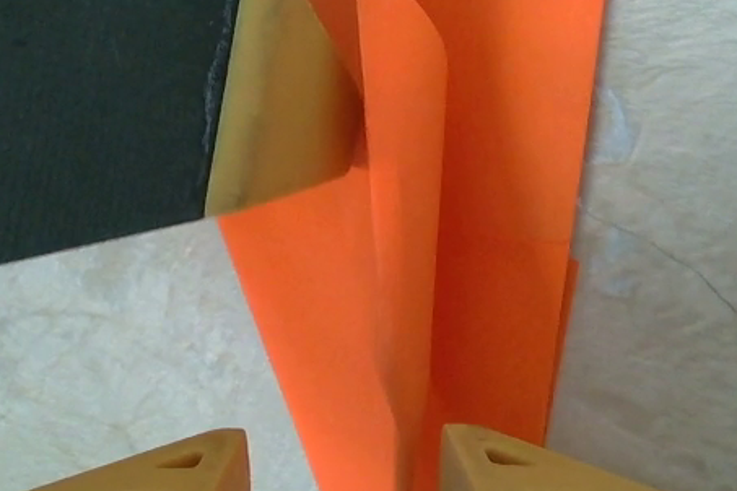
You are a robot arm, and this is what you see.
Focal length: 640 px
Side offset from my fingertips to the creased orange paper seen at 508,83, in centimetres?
right: 2.8

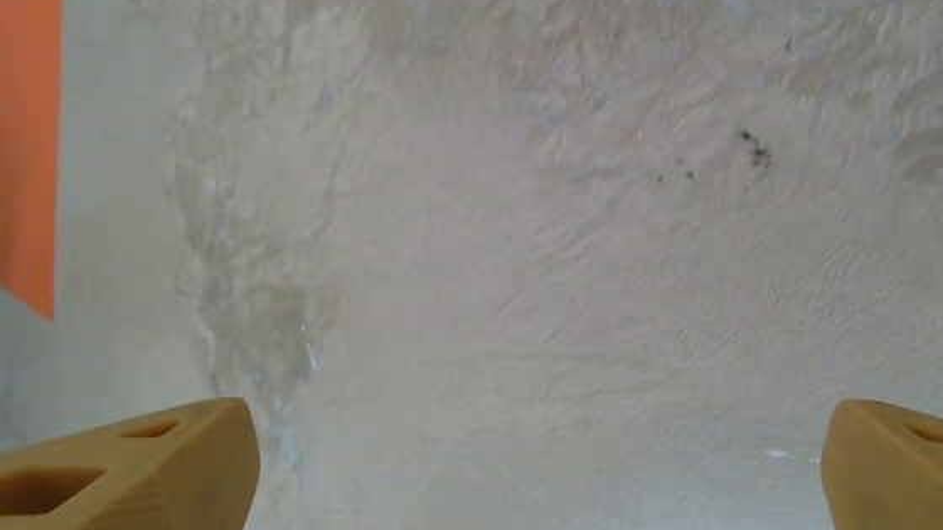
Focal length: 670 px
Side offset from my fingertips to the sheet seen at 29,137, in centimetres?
left: 30.8

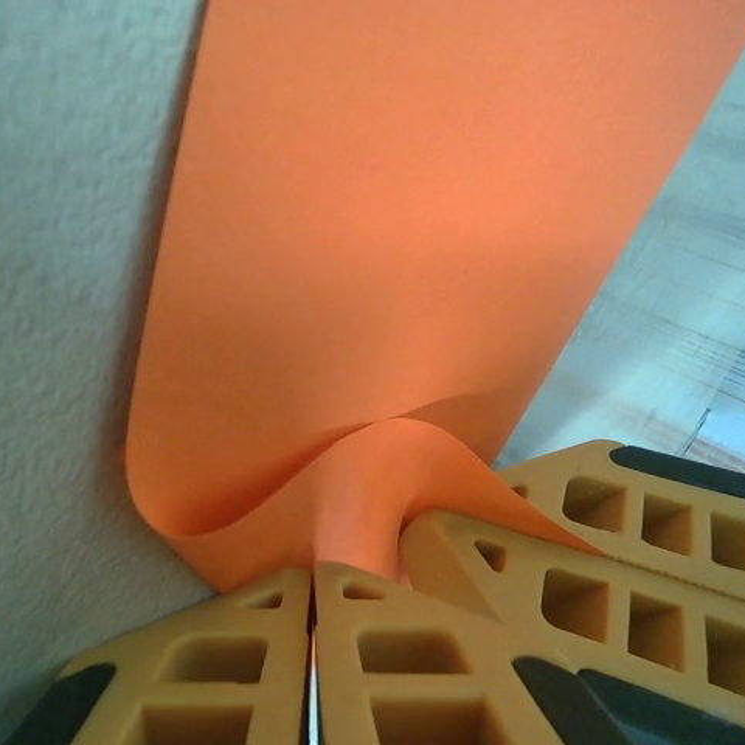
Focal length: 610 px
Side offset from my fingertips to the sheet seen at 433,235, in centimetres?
right: 1.5

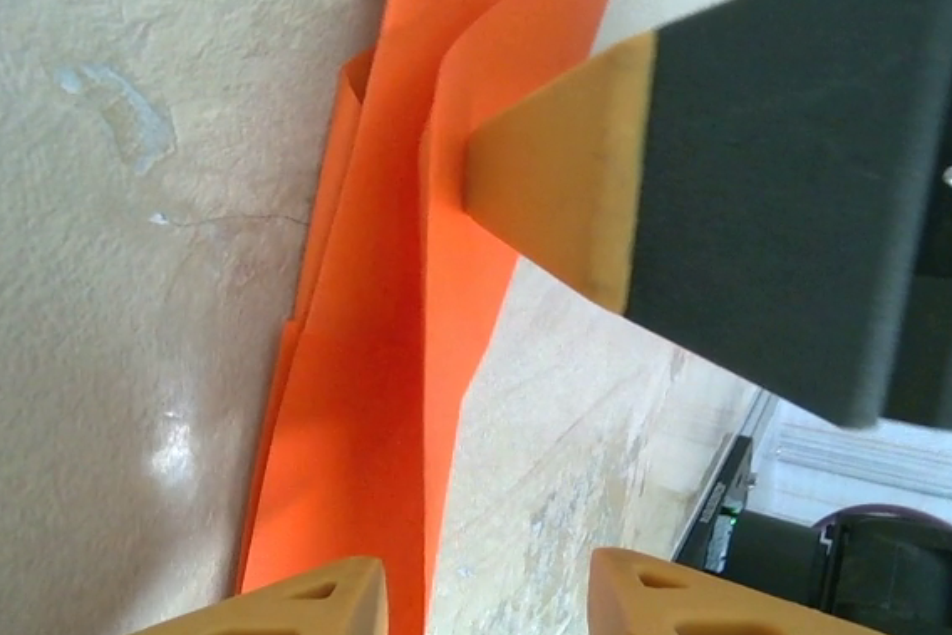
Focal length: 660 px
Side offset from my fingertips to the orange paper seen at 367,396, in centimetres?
left: 2.1

